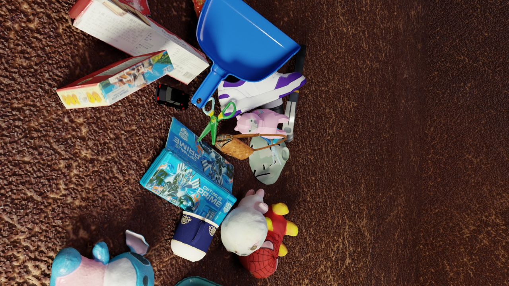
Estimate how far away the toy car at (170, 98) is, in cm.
78.4
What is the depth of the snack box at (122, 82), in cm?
62.0
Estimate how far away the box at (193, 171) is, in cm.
83.1
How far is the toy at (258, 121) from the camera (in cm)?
92.6
